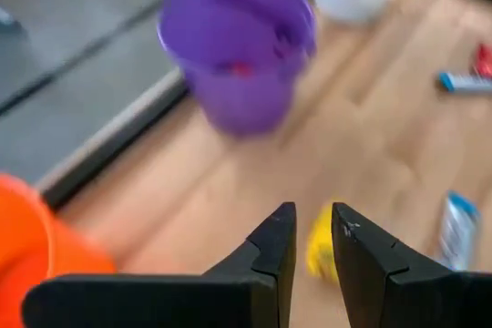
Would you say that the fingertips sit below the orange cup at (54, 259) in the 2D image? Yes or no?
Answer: No.
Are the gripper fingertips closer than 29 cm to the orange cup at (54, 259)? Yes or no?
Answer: Yes.
